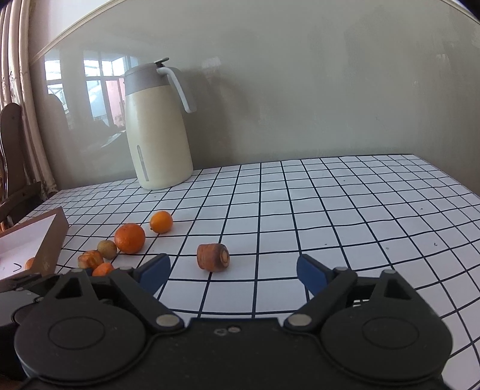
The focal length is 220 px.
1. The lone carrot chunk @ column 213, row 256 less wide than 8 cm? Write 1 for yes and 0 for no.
1
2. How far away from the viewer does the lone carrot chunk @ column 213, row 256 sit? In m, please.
0.212 m, roughly.
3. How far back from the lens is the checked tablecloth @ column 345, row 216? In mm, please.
Somewhere near 274 mm.
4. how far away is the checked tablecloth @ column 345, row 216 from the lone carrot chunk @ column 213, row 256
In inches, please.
Somewhere around 7.2 in.
